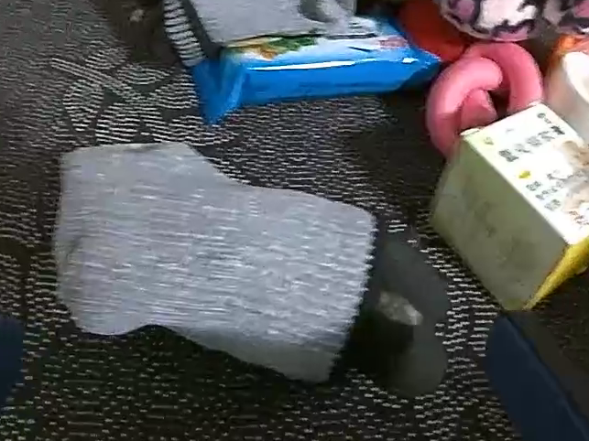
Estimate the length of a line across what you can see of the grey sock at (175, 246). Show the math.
Physical size ≈ 8.0 cm
Edge pixels: (56, 220), (367, 290)
Size in the image = sqrt((367 - 56)^2 + (290 - 220)^2) = 319 px
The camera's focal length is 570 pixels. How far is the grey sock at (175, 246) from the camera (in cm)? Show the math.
Depth = focal length * physical size / size in the image = 570 * 8.0 / 319 = 14.3 cm
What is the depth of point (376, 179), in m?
0.21
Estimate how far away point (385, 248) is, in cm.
14.5
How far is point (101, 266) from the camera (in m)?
0.13
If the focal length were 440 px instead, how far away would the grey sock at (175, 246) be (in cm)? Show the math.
Depth = focal length * physical size / size in the image = 440 * 8.0 / 319 = 11.0 cm
